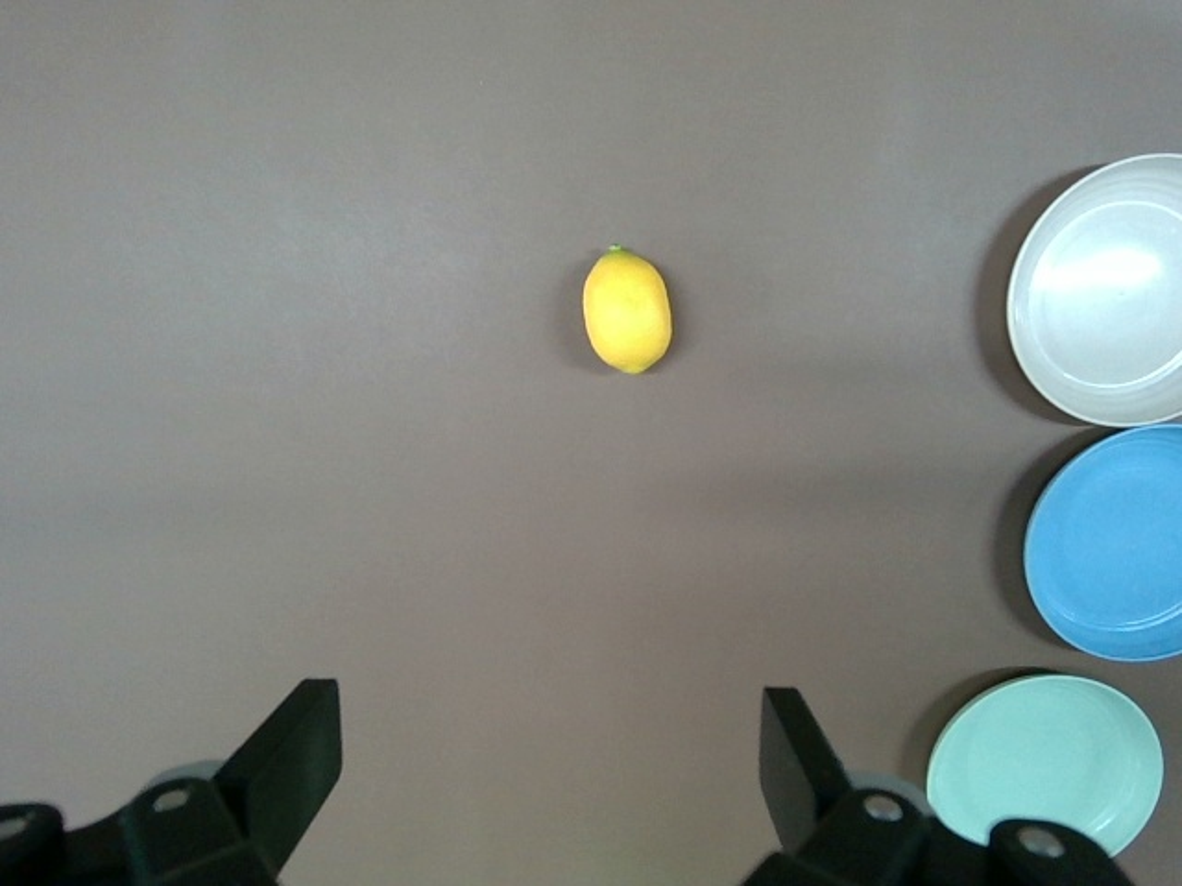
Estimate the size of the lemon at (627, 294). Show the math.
True span ≈ 8.8 cm
Opposite edges: (627, 250), (627, 373)
Span in the image = 373 - 250 = 123 px
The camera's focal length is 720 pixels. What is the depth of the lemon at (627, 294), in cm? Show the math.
Depth = focal length × true span / span in the image = 720 × 8.8 / 123 = 51.5 cm
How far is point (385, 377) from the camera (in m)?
0.568
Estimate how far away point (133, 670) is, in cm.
62.0
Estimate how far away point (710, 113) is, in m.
0.528
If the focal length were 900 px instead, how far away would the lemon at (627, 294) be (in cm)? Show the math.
Depth = focal length × true span / span in the image = 900 × 8.8 / 123 = 64.4 cm
